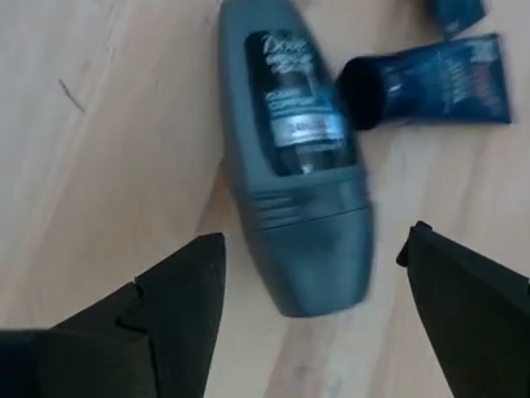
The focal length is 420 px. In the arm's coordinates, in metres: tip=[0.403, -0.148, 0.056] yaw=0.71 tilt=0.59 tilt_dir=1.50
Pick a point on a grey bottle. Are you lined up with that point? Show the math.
Grey bottle: at (291, 151)
Spot straight below the gripper: (296, 238)
Offset right in the picture ≈ -0.001 m
Offset up in the picture ≈ 0.025 m
Picture right, in the arm's axes = (cos(yaw), sin(yaw)) = (cos(0.71), sin(0.71)) = (0.758, 0.652)
Picture up, in the arm's axes = (-sin(yaw), cos(yaw)) = (-0.652, 0.758)
Move = offset right × picture right + offset up × picture up = -0.001 × (0.758, 0.652) + 0.025 × (-0.652, 0.758) = (-0.017, 0.018) m
Target = tip + move = (0.403, -0.148) + (-0.017, 0.018) = (0.386, -0.130) m
Length of the move = √((-0.017)² + 0.018²) = 0.025 m
Lined up (within 0.02 m)? 0.025 ≥ 0.02, so no
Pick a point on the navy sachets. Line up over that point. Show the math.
Navy sachets: at (434, 79)
Spot straight below the gripper: (296, 238)
Offset right in the picture ≈ 0.074 m
Offset up in the picture ≈ 0.058 m
Picture right, in the arm's axes = (cos(yaw), sin(yaw)) = (cos(0.71), sin(0.71)) = (0.758, 0.652)
Picture up, in the arm's axes = (-sin(yaw), cos(yaw)) = (-0.652, 0.758)
Move = offset right × picture right + offset up × picture up = 0.074 × (0.758, 0.652) + 0.058 × (-0.652, 0.758) = (0.018, 0.092) m
Target = tip + move = (0.403, -0.148) + (0.018, 0.092) = (0.421, -0.056) m
Length of the move = √(0.018² + 0.092²) = 0.094 m
Lined up to begin with (within 0.02 m)? 0.094 ≥ 0.02, so no
